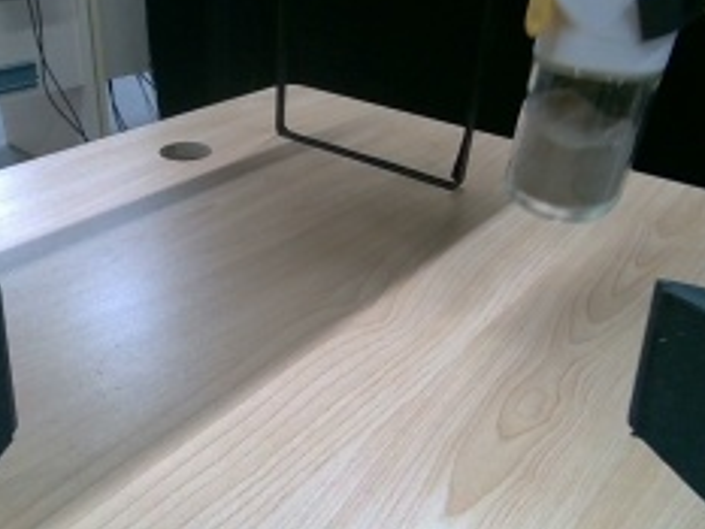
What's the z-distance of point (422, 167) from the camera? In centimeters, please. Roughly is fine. approx. 76 cm
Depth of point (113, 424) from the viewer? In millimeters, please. approx. 372 mm
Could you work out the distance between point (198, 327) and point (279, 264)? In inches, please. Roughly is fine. approx. 4 in
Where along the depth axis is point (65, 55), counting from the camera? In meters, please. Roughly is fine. approx. 1.73 m
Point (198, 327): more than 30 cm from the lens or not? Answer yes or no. yes
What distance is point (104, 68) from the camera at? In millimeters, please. approx. 1839 mm
